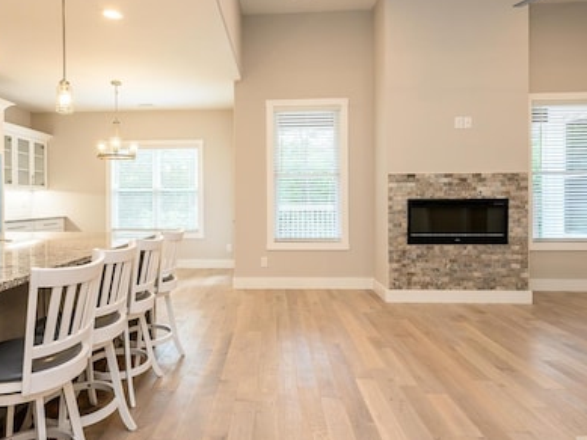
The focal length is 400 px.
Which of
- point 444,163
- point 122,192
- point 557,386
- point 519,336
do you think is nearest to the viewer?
point 557,386

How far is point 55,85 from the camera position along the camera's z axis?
520 cm

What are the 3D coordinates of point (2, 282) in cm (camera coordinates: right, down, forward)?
(-101, 22, 130)

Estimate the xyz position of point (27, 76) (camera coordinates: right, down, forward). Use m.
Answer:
(-3.45, -1.87, 4.79)

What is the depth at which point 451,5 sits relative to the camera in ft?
15.5

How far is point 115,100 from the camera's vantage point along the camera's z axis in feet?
20.1

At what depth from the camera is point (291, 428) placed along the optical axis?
212cm

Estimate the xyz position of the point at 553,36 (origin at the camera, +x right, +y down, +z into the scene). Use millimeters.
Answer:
(3236, -2334, 5419)

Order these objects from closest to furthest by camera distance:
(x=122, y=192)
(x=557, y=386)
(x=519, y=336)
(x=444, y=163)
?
(x=557, y=386)
(x=519, y=336)
(x=444, y=163)
(x=122, y=192)

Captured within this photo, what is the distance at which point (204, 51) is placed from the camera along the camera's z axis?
4.19 metres

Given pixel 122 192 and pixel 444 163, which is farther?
pixel 122 192

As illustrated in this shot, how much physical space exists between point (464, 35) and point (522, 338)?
3274 millimetres

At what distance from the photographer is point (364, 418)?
7.42ft

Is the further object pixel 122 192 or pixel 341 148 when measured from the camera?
pixel 122 192

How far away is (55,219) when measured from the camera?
6.85 m

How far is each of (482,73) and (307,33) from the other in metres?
2.14

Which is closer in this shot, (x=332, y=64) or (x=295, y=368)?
(x=295, y=368)

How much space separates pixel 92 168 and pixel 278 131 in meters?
3.85

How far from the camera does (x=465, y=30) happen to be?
4.74m

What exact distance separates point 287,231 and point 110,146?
256 cm

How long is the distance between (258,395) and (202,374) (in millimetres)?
482

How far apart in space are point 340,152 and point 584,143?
122 inches

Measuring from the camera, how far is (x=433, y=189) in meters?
4.79
